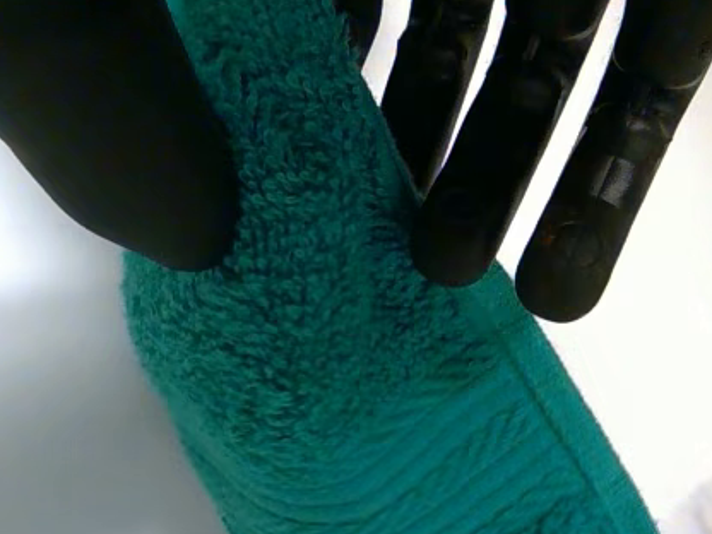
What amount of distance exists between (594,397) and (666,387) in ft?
0.20

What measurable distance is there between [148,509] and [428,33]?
15.3 cm

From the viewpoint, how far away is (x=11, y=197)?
21.6cm

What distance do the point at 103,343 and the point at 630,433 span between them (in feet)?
0.83

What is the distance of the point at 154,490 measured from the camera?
0.20 metres

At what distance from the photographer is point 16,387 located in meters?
0.19

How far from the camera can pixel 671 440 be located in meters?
0.34

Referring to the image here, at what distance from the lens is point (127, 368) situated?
211 mm

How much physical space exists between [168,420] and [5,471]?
0.157ft

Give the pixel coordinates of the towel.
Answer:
(377,480)

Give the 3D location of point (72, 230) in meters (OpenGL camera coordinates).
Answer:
(-0.092, 0.012, -0.218)

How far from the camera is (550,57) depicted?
12.6cm

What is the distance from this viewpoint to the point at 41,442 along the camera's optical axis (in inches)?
7.51

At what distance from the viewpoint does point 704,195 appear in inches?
19.10

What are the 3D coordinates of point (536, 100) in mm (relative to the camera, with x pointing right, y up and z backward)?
(33, 31, -126)
